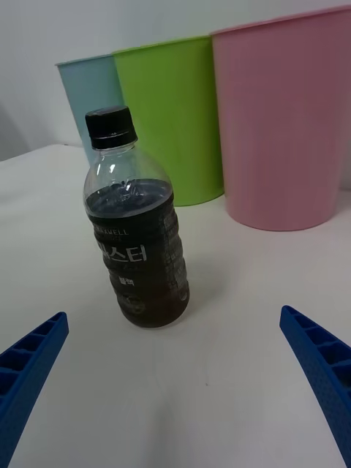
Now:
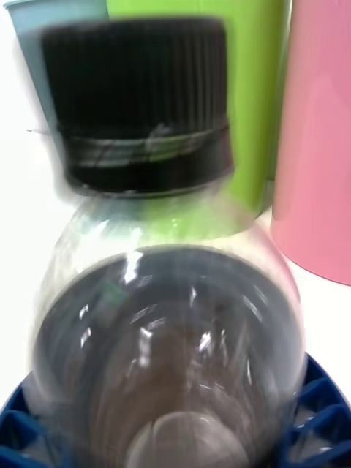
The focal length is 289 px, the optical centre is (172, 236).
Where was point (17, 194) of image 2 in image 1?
[58, 189]
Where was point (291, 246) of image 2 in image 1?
[234, 213]
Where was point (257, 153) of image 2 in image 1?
[213, 153]
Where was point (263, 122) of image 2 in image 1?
[214, 133]
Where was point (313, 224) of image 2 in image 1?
[241, 195]
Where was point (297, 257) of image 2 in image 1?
[237, 219]
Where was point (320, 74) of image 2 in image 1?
[228, 105]
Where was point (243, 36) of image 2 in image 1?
[193, 83]
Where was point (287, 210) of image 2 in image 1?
[229, 188]
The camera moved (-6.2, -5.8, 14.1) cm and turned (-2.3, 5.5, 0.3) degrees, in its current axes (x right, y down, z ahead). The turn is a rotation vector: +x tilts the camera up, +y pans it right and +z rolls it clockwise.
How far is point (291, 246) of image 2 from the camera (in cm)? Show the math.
Same point in image 1: (234, 213)
Lens distortion: small
Without the rotation = (234, 213) rotated by (2.3, -5.5, -0.3) degrees = (206, 201)
Disparity in x = 206 − 291 = -85 px
Pixels from centre = 206 − 172 = 34 px
Depth = (focal length × move right − pixels from centre × move ahead) ÷ disparity = (289 × (-6.2) − 34 × 14.1) ÷ (-85) = (-1791.8 − 479.4) ÷ (-85) = -2271.2 ÷ (-85) = 26.7 cm
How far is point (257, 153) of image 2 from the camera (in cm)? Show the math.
Same point in image 1: (213, 153)
Lens distortion: small
Without the rotation = (213, 153) rotated by (2.3, -5.5, -0.3) degrees = (185, 141)
Disparity in x = 185 − 257 = -72 px
Pixels from centre = 185 − 172 = 13 px
Depth = (focal length × move right − pixels from centre × move ahead) ÷ disparity = (289 × (-6.2) − 13 × 14.1) ÷ (-72) = (-1791.8 − 183.3) ÷ (-72) = -1975.1 ÷ (-72) = 27.4 cm
